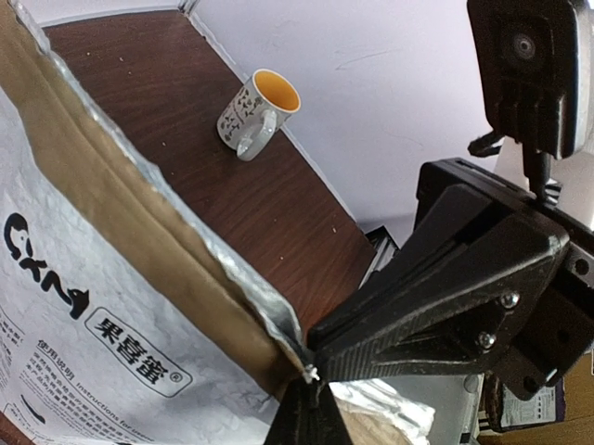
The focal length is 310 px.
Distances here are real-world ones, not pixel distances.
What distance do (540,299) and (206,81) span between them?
0.59 metres

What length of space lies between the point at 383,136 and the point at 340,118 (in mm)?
94

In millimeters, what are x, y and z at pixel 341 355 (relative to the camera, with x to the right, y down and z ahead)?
(10, 34, 81)

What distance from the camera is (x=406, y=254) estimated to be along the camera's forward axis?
9.5 centimetres

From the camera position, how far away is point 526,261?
7.7 centimetres

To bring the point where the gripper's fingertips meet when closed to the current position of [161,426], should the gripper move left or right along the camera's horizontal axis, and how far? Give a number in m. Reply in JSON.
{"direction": "left", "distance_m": 0.056}

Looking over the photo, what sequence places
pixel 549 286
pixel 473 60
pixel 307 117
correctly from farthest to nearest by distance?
pixel 307 117, pixel 473 60, pixel 549 286

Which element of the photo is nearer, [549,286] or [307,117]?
[549,286]

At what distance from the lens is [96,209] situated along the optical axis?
7.0 centimetres

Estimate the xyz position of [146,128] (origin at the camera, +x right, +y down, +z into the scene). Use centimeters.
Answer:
(-23.1, -15.1, 39.8)

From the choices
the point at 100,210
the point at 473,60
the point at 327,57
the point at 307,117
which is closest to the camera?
the point at 100,210

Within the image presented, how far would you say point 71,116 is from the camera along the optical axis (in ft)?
0.21

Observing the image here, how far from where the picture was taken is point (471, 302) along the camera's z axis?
0.267ft

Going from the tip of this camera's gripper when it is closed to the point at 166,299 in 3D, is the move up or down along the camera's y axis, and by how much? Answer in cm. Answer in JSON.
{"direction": "up", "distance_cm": 3.4}

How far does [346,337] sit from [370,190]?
0.59 metres

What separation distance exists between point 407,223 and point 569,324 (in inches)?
22.82

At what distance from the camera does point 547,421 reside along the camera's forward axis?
88.1 cm

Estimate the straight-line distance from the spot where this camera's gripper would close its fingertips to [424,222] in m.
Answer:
0.07

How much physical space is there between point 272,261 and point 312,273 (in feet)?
0.26

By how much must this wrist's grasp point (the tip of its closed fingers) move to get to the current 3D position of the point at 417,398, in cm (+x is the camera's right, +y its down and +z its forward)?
(22.9, 29.0, 46.3)

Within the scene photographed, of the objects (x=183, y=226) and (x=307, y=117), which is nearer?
(x=183, y=226)

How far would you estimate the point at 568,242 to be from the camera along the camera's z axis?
0.08m

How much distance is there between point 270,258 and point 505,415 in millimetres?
1382

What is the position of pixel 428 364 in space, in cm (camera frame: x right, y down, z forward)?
(4.3, 4.7, 9.8)

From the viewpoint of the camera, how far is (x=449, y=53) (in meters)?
0.44

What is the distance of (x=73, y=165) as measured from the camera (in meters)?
0.07
